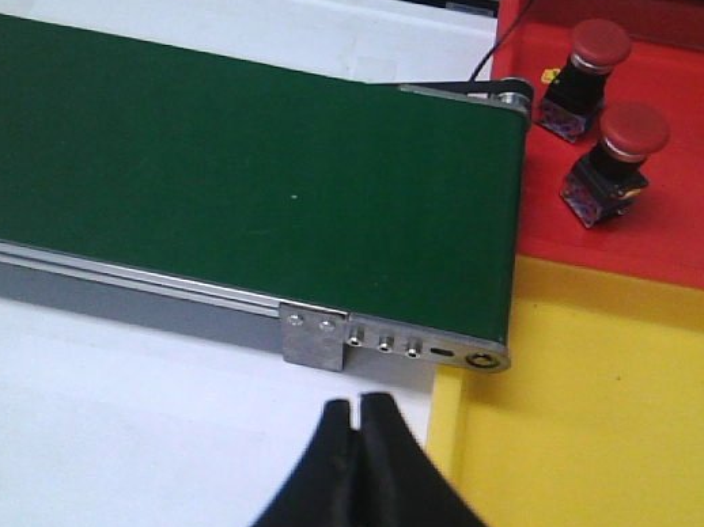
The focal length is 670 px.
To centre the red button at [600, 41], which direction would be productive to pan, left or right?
right
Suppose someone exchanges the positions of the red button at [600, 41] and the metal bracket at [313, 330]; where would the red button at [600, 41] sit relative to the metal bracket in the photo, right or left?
left
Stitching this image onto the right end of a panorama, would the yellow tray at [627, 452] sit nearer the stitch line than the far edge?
no
